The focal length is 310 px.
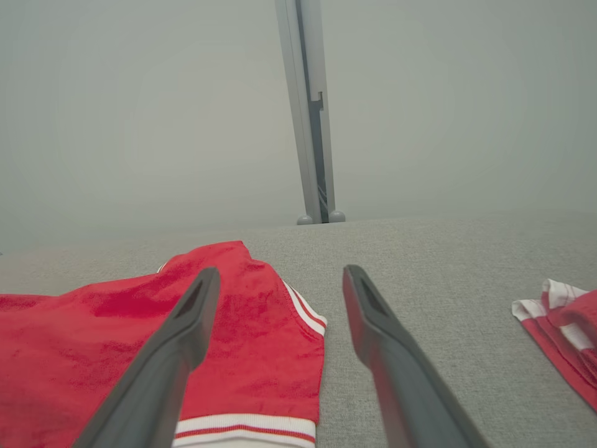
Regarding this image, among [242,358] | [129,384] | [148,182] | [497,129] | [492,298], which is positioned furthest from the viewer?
[148,182]

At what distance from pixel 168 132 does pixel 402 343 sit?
0.689 metres

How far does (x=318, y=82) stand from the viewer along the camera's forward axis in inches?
23.62

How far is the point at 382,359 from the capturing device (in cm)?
7.7

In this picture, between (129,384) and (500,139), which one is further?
(500,139)

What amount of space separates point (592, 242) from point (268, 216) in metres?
0.560

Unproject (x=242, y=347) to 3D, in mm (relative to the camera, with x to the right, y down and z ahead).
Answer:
(-44, 96, 237)

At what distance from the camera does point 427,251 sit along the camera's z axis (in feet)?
1.121

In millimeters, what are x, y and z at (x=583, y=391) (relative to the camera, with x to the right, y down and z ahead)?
(169, 99, 186)

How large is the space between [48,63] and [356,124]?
644 millimetres

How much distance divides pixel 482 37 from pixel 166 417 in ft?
2.258

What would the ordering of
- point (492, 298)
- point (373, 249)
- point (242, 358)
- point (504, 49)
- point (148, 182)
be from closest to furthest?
point (242, 358), point (492, 298), point (373, 249), point (504, 49), point (148, 182)

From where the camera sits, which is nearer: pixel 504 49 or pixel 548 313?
pixel 548 313

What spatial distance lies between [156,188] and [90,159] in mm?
165

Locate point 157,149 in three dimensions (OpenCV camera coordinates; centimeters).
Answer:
(-31.7, -16.6, 67.1)

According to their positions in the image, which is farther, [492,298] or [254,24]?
[254,24]

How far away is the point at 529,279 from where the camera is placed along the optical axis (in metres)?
0.282

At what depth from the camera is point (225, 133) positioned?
0.649 meters

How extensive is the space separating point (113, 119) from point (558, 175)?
938 millimetres

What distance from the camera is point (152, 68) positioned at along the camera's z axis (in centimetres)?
59.0

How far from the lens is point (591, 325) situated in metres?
0.202

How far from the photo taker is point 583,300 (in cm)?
21.8

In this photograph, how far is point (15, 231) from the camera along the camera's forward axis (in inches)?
31.35
